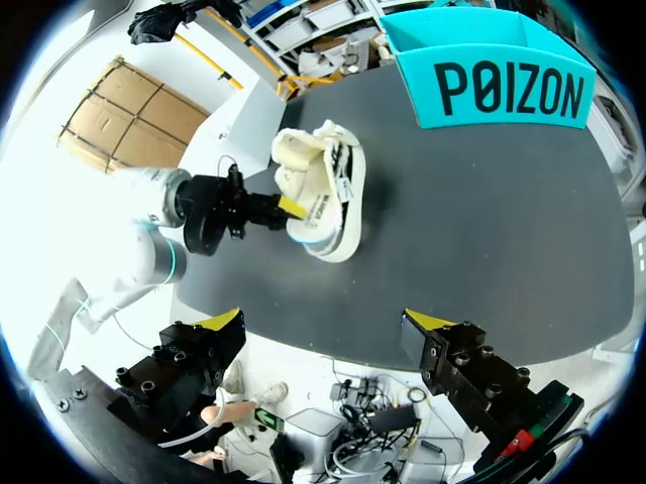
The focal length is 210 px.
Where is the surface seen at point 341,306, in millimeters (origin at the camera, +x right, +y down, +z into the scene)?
(24, 95, 295)

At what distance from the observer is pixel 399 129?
339 mm

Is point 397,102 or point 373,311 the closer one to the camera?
point 373,311

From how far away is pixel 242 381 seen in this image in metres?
1.24

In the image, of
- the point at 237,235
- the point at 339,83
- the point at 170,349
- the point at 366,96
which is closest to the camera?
the point at 170,349

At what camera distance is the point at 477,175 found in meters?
0.24

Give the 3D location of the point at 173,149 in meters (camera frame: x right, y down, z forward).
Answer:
(-1.045, -0.622, 1.105)

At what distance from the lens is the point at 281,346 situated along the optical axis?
1.15 metres

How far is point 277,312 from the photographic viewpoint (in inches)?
13.83

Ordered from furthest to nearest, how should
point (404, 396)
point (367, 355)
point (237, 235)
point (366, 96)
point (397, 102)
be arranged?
point (404, 396)
point (366, 96)
point (397, 102)
point (237, 235)
point (367, 355)

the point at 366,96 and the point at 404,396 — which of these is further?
the point at 404,396

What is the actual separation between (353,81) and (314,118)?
0.17m

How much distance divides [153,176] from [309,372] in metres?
1.14

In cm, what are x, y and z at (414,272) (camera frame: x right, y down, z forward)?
(11.6, 4.3, 25.7)

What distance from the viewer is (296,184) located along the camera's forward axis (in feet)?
1.06

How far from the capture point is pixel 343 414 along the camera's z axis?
0.75m

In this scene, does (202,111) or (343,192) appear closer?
(343,192)

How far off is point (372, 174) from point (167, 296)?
4.111 ft

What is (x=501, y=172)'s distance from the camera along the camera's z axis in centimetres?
22.1

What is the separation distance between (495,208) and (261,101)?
61.0cm

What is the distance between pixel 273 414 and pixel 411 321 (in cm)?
149.9

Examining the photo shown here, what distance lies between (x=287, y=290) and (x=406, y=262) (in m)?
0.20

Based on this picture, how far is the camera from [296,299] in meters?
0.34
